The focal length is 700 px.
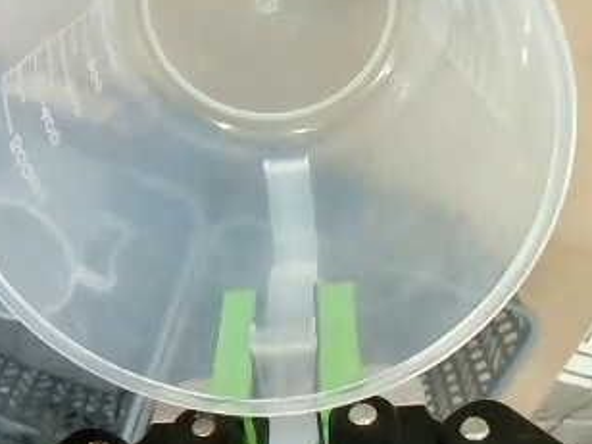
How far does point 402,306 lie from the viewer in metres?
0.13

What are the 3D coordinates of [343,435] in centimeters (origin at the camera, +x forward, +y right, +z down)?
(10.3, 0.7, 3.2)

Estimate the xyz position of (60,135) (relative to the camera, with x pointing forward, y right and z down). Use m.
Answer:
(0.133, -0.047, -0.017)

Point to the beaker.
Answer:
[254, 110]

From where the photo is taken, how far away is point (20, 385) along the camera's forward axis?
590mm

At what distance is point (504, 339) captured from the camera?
0.47 meters

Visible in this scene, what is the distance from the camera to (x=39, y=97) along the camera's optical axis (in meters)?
0.13

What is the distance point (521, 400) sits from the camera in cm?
63.2

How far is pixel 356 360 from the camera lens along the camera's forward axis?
0.12m

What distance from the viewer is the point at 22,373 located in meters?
0.60

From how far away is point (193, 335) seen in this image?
0.13 meters
